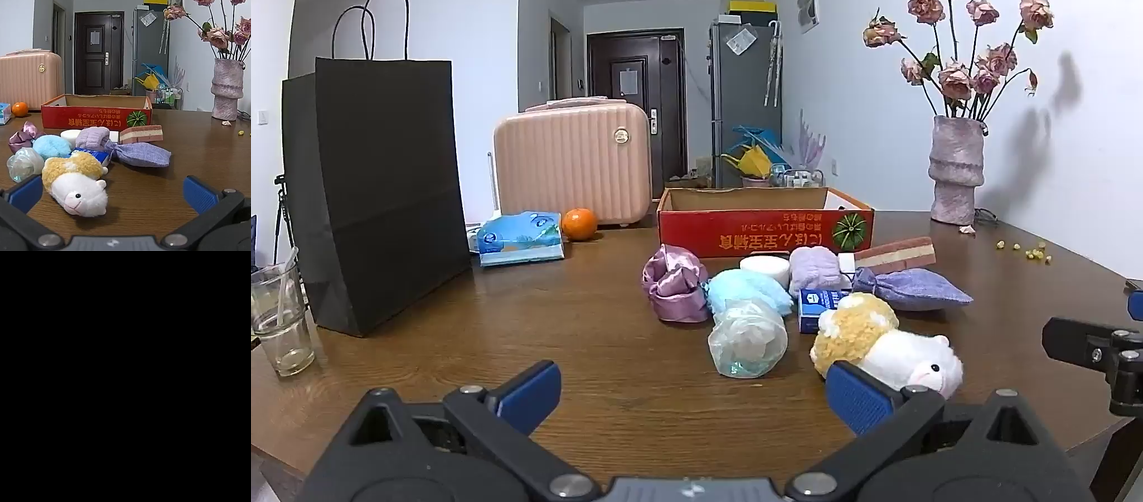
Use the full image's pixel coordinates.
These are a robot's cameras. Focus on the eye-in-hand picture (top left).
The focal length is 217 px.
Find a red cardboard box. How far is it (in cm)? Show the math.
Location: (96, 112)
Opposite edges: (40, 110), (152, 114)
Apparent span = √((152 − 40)² + (114 − 110)²) = 112 px
Physical span ≈ 32.9 cm
Depth = focal length × physical span ÷ apparent span = 217 × 32.9 ÷ 112 = 63.7 cm
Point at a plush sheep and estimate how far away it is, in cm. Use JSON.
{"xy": [75, 186], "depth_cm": 26.8}
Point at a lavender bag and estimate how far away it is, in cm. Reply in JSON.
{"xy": [142, 155], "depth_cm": 38.5}
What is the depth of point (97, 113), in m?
0.61
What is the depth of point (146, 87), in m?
3.02
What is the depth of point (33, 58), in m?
0.77
